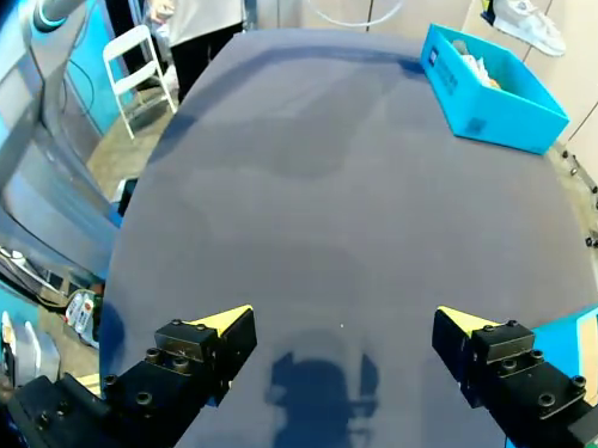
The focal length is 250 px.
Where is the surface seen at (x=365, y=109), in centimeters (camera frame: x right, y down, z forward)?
(13.2, -24.2, 47.7)

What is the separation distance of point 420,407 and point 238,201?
0.40 m

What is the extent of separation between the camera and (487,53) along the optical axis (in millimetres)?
476

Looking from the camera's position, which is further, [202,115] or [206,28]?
[206,28]

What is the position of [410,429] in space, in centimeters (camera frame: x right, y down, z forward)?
(12.5, 26.5, 21.7)

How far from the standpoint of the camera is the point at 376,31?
1.42m

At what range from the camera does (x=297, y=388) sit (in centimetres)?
26.1

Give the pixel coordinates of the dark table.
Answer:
(341, 188)

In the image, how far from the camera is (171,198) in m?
0.40

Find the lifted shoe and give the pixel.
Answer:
(532, 23)

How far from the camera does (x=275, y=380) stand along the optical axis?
268mm

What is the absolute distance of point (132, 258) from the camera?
35.7 centimetres

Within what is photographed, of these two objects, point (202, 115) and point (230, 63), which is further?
point (230, 63)

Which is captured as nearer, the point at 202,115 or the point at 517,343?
the point at 517,343

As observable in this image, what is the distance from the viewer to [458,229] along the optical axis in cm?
33.7

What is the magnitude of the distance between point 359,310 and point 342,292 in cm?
3.2

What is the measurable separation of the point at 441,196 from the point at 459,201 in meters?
0.04

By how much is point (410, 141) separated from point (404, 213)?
0.17 meters

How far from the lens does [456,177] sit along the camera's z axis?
38.3cm
